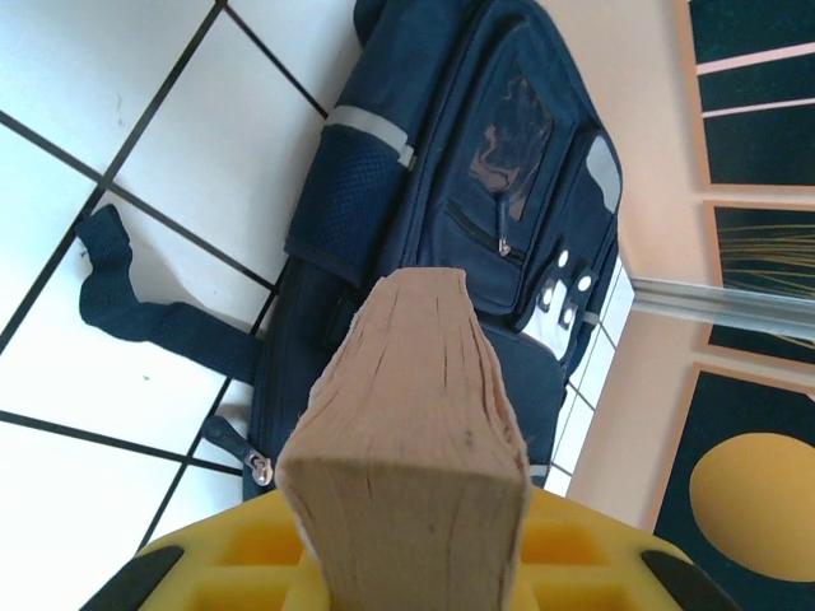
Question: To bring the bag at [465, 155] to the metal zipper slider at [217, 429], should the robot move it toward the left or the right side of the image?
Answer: Left

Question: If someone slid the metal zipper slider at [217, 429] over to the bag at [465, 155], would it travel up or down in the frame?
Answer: Up

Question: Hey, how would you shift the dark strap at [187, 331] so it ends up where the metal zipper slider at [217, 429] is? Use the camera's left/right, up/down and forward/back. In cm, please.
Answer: Right 0.6 centimeters, down 5.2 centimeters, forward 2.0 centimeters

